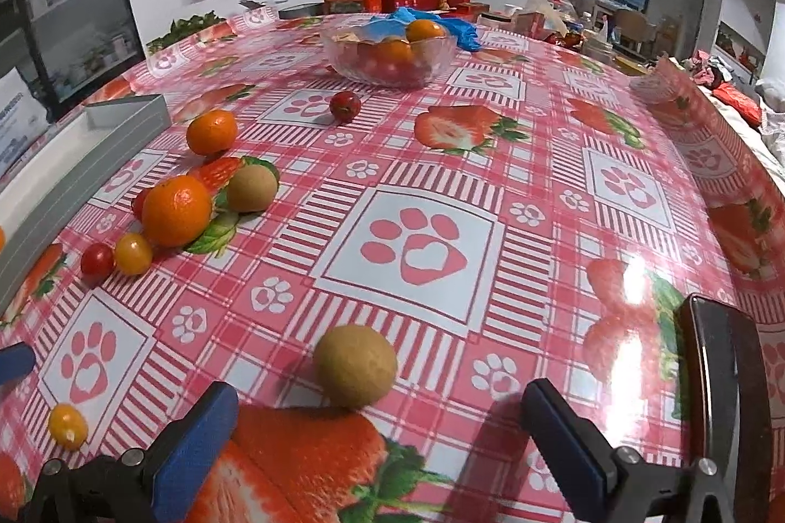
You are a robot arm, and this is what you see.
Confirm or deny: the tan round fruit at column 354, row 360 is wider than 1 cm. True or false?
true
depth check: the tan round fruit at column 354, row 360 vs the red tomato at column 96, row 264, which is farther
the red tomato
Judging from the image, how far is the red tomato at column 96, row 264 from the tan round fruit at column 354, row 360 in cm?
16 cm
